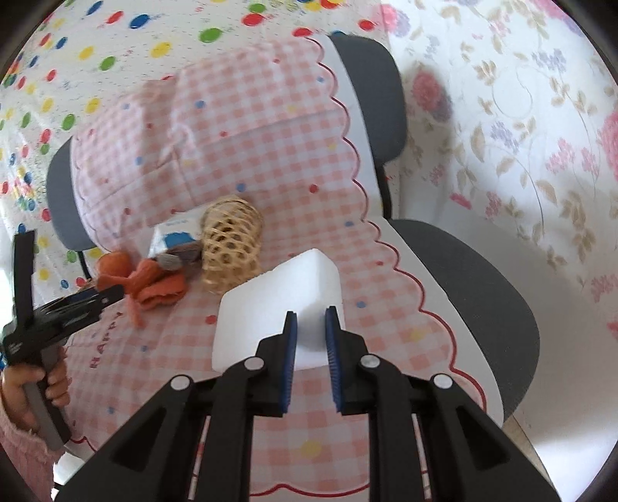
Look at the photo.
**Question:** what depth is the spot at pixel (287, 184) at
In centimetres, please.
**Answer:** 36.9cm.

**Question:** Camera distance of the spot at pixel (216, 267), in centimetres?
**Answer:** 23.7cm.

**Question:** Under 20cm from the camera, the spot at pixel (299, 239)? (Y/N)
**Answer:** N.

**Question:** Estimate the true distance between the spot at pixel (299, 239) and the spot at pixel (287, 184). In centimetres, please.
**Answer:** 9.0cm.

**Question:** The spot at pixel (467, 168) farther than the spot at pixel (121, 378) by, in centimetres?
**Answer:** 24.5cm.

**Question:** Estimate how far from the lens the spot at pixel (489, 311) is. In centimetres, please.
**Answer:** 18.3cm.

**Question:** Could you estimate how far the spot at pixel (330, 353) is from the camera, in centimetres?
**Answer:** 9.3cm.

